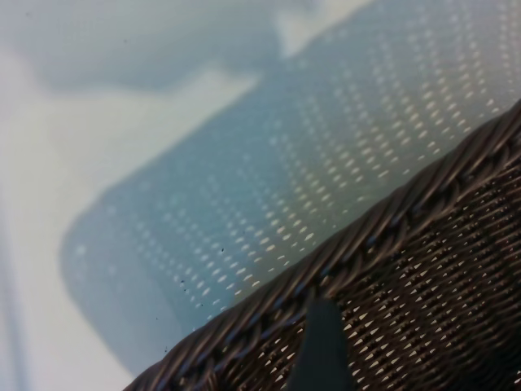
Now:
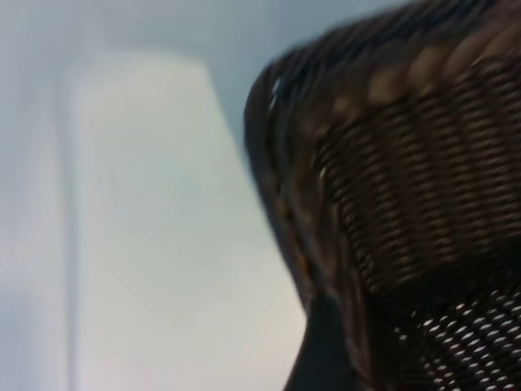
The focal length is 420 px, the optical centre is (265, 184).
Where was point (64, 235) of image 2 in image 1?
out of view
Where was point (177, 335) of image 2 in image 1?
out of view
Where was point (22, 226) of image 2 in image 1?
out of view
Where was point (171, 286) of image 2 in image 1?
out of view
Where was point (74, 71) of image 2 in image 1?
out of view
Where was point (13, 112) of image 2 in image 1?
out of view
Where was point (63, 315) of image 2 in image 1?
out of view
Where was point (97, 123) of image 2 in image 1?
out of view
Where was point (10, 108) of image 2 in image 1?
out of view
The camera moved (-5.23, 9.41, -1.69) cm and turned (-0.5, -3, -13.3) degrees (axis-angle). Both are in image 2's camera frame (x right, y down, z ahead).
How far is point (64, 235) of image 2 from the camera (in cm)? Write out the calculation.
Same point in image 1: out of view, so can't triangulate
Depth by eye ≈ 24.3 cm
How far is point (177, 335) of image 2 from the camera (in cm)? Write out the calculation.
Same point in image 1: out of view, so can't triangulate
Depth by eye ≈ 25.7 cm
